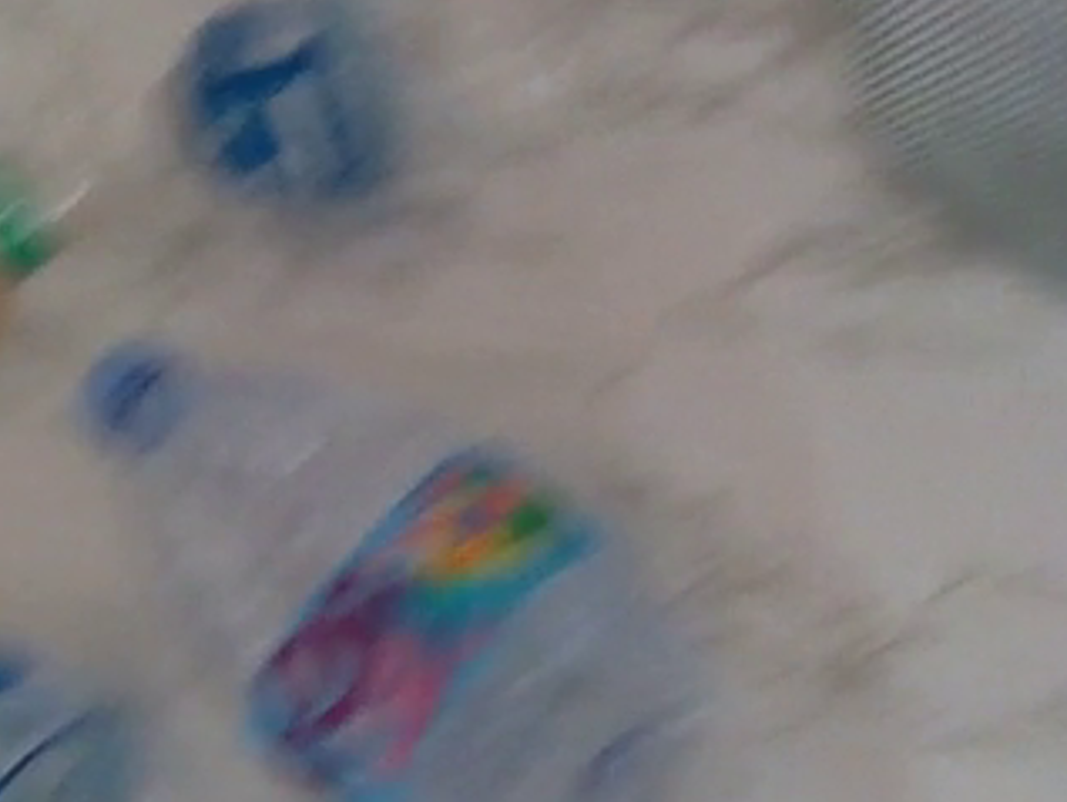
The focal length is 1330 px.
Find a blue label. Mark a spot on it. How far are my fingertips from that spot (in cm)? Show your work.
Where the fingertips would meet: pixel (500, 752), depth ≈ 9.3 cm
Blue label: pixel (377, 652), depth ≈ 30.2 cm
Forward = object depth - fingertip depth = 30.2 - 9.3 = 20.9 cm
Right of the fingertips ≈ -2.7 cm
Down from the fingertips ≈ 5.8 cm
Total distance = sqrt(forward^2 + right^2 + down^2) = sqrt(20.9^2 + (-2.7)^2 + 5.8^2) = 21.9 cm
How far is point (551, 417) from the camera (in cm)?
37.5
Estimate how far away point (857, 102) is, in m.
0.401
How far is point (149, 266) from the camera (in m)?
0.450
